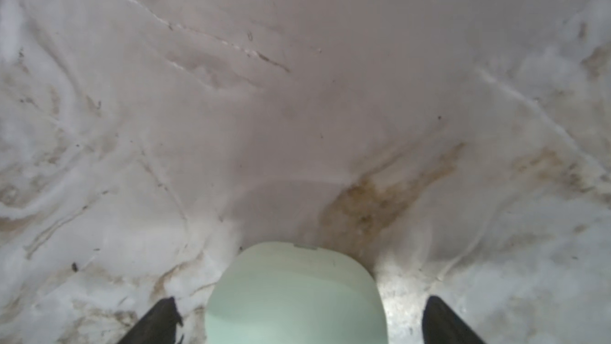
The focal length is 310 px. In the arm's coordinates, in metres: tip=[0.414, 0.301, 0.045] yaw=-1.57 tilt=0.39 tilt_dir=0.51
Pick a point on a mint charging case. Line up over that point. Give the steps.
Mint charging case: at (296, 337)
Going straight down, the gripper lands at: (297, 314)
Gap right in the image ≈ 0.001 m
Gap up in the image ≈ -0.003 m
Image right, in the arm's axes = (cos(yaw), sin(yaw)) = (cos(-1.57), sin(-1.57)) = (0.001, -1.000)
Image up, in the arm's axes = (-sin(yaw), cos(yaw)) = (1.000, 0.001)
Move = gap right · image right + gap up · image up = 0.001 · (0.001, -1.000) + (-0.003) · (1.000, 0.001) = (-0.003, -0.001) m
Target = tip + move = (0.414, 0.301) + (-0.003, -0.001) = (0.411, 0.300) m
Distance to move = √((-0.003)² + (-0.001)²) = 0.003 m
Lined up to begin with (within 0.02 m)? 0.003 < 0.02, so yes
